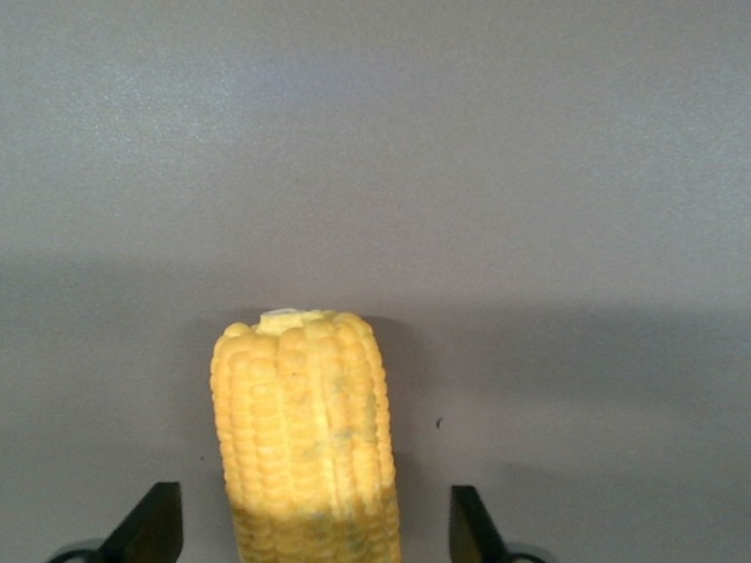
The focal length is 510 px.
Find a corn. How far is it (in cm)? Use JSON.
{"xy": [296, 377], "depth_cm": 13.0}
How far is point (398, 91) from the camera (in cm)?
15.7
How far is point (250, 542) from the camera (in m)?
0.14
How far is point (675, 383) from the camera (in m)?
0.17
